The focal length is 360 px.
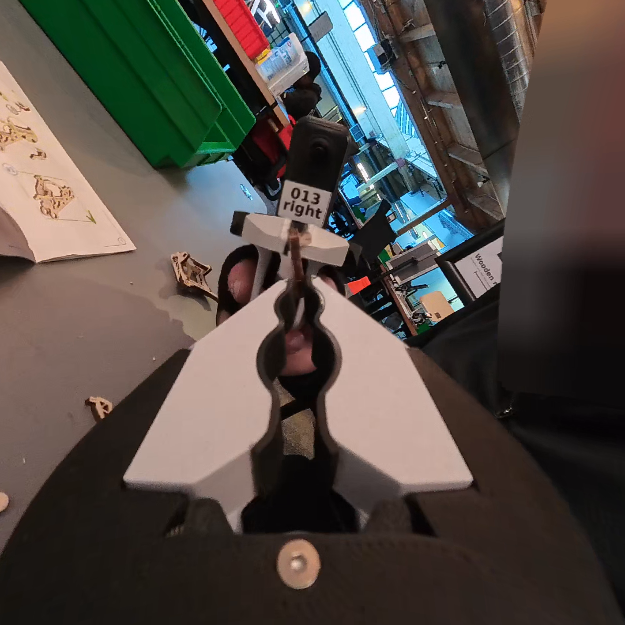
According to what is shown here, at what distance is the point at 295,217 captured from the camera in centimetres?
29.8

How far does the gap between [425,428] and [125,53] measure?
1.410 feet

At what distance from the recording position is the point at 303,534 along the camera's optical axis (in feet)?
0.17

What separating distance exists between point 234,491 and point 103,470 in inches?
0.95

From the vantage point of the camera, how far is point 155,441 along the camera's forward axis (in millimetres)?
69

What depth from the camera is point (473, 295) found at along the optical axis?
645 mm

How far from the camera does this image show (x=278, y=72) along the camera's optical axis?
5.331 ft

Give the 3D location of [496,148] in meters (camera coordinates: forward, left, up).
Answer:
(4.327, -2.172, 1.938)

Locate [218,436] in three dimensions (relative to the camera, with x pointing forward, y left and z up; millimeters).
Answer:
(70, 19, -25)

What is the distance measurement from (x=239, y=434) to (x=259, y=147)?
2.32 metres

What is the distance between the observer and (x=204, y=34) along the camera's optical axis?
2597 mm

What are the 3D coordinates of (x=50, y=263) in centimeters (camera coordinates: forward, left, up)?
(20.3, 15.4, 2.8)

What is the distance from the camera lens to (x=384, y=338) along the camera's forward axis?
0.10 m

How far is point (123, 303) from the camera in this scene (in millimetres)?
238

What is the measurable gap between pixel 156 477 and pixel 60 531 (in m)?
0.01

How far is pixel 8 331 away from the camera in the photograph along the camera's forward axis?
0.531ft

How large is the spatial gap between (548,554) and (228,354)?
0.241ft

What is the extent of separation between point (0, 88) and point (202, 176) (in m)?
0.28
